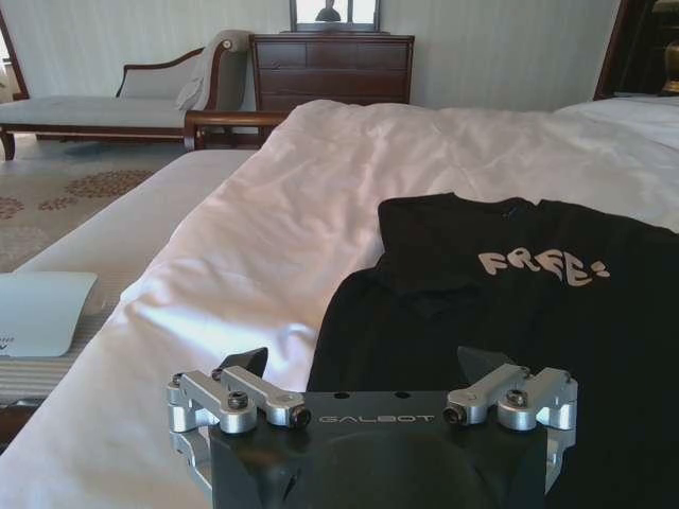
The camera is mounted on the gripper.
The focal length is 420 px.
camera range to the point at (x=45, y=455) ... 264 millimeters.
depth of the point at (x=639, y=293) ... 465 millimeters.
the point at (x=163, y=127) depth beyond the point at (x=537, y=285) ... 2494 millimeters.
